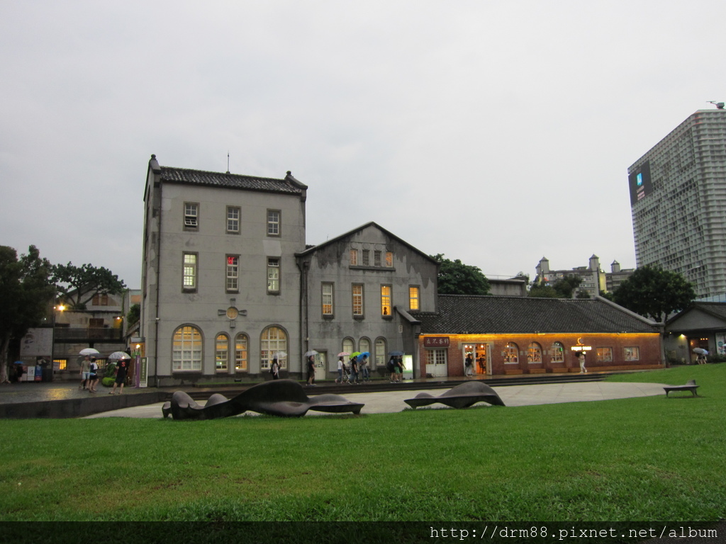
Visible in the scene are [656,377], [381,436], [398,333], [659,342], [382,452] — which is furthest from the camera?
[659,342]

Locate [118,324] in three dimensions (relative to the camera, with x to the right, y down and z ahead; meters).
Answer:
(-26.77, 5.71, 60.50)

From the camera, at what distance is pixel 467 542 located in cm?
488

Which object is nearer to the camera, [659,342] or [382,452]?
[382,452]

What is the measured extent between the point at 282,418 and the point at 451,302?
96.5 feet

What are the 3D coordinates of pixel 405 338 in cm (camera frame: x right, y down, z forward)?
(289, 451, 3716)

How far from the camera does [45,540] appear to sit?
471 cm

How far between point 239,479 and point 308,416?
8.46m

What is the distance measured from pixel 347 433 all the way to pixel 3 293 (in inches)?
1484

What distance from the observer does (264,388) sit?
14.5m

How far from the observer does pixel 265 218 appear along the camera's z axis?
3522cm

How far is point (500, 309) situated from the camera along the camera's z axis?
4294 cm

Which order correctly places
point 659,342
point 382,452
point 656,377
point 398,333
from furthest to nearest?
point 659,342, point 398,333, point 656,377, point 382,452

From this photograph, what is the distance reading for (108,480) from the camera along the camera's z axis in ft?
21.5

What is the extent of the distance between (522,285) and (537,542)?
53.3 m

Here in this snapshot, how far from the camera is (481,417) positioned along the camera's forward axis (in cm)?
1315

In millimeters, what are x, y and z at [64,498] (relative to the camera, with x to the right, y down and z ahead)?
(-3142, 2382, 5805)

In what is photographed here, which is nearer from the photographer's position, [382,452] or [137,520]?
[137,520]

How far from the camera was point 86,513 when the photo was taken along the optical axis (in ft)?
17.3

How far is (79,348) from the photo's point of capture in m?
52.1

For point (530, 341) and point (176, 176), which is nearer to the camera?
point (176, 176)

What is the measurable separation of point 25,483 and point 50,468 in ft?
2.53

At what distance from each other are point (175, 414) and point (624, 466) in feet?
36.6
